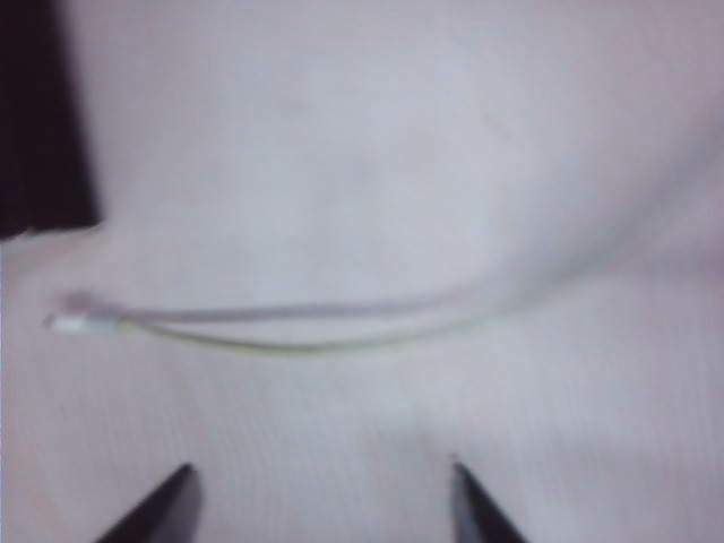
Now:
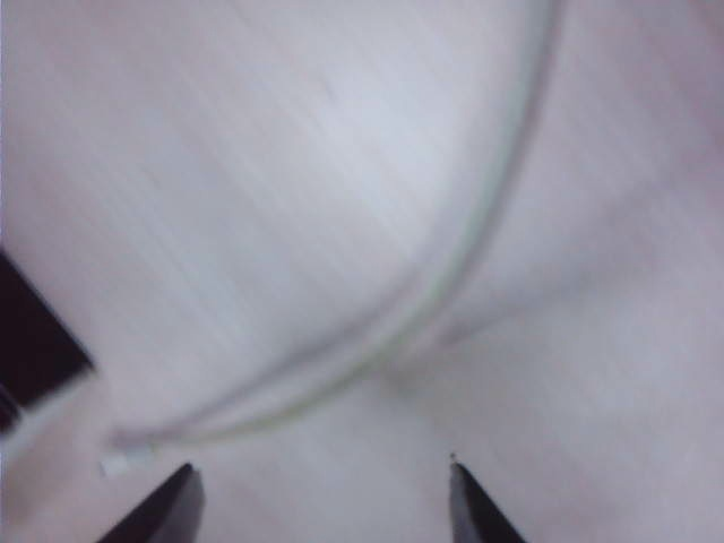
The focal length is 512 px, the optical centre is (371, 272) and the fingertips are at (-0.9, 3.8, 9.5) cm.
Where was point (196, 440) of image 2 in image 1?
[167, 335]
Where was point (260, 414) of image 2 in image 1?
[254, 340]
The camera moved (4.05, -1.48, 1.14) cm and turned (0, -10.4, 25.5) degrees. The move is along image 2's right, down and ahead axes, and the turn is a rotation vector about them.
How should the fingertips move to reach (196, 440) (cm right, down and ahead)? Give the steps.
Match in image 1: (167, 335)
Lens distortion: small
With the camera's turn undone = (167, 335) rotated by (0, 10.4, -25.5) degrees = (309, 390)
Parallax in x = 309 − 196 = 113 px
Pixels from centre = 309 − 371 = -62 px
Depth = (focal length × move right − pixels from centre × move ahead) ÷ parallax = (512 × 4.05 − (-62) × 1.14) ÷ 113 = (2073.6 − (-70.68)) ÷ 113 = 2144.28 ÷ 113 = 19.0 cm
Right of the camera = (x − centre x) × depth ÷ focal length = (196 − 371) × 19.0 ÷ 512 = -6.5 cm
Down from the camera = (y − centre y) × depth ÷ focal length = (440 − 272) × 19.0 ÷ 512 = 6.2 cm
Offset = (right, down, depth) − fingertips = (-6.5, 6.2, 19.0) − (-0.9, 3.8, 9.5) = (-5.6, 2.4, 9.5) cm
Between the fingers? no
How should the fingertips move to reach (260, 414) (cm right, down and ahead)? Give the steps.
Match in image 1: (254, 340)
Lens distortion: small
With the camera's turn undone = (254, 340) rotated by (0, 10.4, -25.5) degrees = (385, 362)
Parallax in x = 385 − 260 = 125 px
Pixels from centre = 385 − 371 = 14 px
Depth = (focal length × move right − pixels from centre × move ahead) ÷ parallax = (512 × 4.05 − 14 × 1.14) ÷ 125 = (2073.6 − 15.96) ÷ 125 = 2057.64 ÷ 125 = 16.5 cm
Right of the camera = (x − centre x) × depth ÷ focal length = (260 − 371) × 16.5 ÷ 512 = -3.6 cm
Down from the camera = (y − centre y) × depth ÷ focal length = (414 − 272) × 16.5 ÷ 512 = 4.6 cm
Offset = (right, down, depth) − fingertips = (-3.6, 4.6, 16.5) − (-0.9, 3.8, 9.5) = (-2.7, 0.8, 7.0) cm
Between the fingers? no
